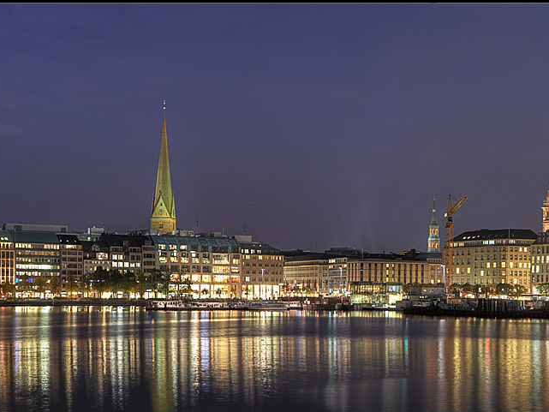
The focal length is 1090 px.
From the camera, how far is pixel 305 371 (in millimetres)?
51907

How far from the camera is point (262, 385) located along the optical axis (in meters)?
45.5

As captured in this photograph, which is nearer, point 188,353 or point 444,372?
point 444,372

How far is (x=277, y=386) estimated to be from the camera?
148 feet

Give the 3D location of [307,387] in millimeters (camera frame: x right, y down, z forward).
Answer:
(1324, 7467, 44931)

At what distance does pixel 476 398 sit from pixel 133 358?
2260 centimetres

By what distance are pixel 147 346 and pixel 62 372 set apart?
756 inches

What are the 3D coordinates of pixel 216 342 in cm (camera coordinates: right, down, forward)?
(-398, 928, 7420)

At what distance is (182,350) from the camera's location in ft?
212

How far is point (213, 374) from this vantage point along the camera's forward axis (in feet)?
162

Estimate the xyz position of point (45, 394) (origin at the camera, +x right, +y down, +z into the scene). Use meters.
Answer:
(-8.68, 7.15, 41.12)

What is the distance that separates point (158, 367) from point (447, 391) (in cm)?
1532

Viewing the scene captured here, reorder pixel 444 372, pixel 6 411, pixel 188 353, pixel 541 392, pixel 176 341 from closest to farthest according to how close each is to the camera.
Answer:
pixel 6 411 < pixel 541 392 < pixel 444 372 < pixel 188 353 < pixel 176 341

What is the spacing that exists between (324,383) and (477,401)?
810 centimetres

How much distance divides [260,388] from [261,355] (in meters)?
17.6

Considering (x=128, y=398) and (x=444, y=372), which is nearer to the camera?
(x=128, y=398)

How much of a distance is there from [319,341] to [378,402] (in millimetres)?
36194

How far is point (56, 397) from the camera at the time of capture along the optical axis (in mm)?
40358

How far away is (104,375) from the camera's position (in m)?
48.3

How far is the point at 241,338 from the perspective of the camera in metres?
79.5

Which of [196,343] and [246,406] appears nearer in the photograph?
[246,406]

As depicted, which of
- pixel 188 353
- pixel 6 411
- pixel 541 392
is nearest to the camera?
pixel 6 411

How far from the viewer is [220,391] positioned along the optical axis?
4306 centimetres
